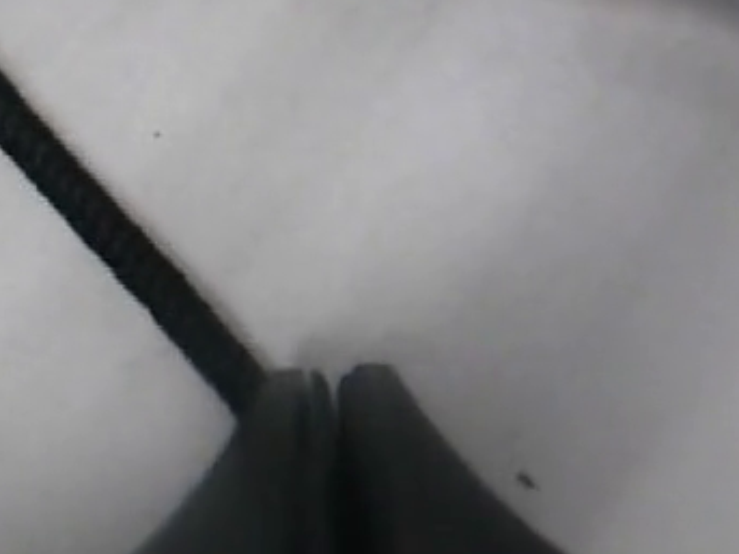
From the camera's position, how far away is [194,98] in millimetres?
135

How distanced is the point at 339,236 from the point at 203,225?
0.017 meters

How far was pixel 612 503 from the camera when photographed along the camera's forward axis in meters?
0.134

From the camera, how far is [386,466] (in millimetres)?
92

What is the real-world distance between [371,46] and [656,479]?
65 millimetres

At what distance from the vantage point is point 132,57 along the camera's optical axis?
136mm

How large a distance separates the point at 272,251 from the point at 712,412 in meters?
0.058

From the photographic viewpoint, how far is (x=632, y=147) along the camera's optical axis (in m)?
0.136

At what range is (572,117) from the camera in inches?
5.35

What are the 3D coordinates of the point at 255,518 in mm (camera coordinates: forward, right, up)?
(84, -9, -19)

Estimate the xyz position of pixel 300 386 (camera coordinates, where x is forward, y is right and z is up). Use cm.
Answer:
(11.0, -0.7, -1.1)

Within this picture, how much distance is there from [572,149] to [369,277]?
30 mm

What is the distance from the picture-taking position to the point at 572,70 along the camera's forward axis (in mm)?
136

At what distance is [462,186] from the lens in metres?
0.135

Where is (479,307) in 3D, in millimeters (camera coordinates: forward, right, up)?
(135, 14, -4)

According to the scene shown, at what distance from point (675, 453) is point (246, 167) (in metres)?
0.064

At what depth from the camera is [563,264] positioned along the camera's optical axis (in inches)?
5.32

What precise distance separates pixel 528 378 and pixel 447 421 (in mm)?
12
